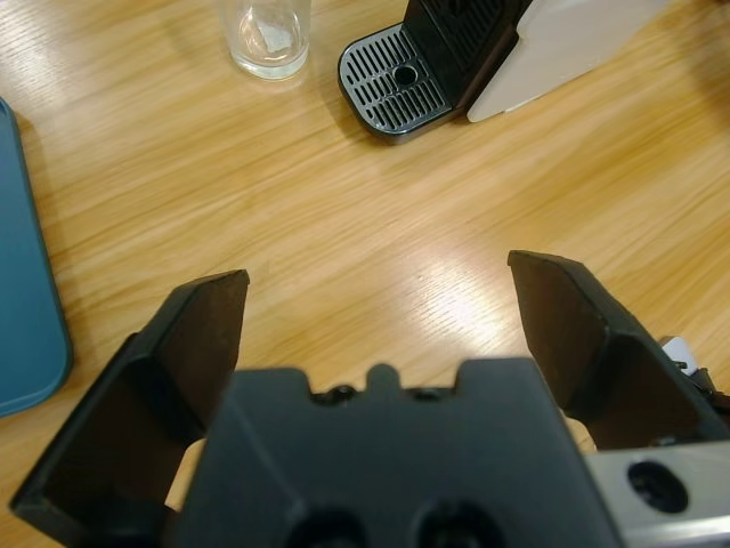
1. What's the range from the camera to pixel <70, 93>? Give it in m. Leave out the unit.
0.25
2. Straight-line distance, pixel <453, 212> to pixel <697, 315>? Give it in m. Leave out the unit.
0.28
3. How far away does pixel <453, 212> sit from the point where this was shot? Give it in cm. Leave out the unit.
30
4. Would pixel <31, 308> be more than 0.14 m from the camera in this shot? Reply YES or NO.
YES
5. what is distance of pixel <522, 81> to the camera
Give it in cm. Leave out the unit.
27
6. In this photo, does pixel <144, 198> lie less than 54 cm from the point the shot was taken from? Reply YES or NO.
YES
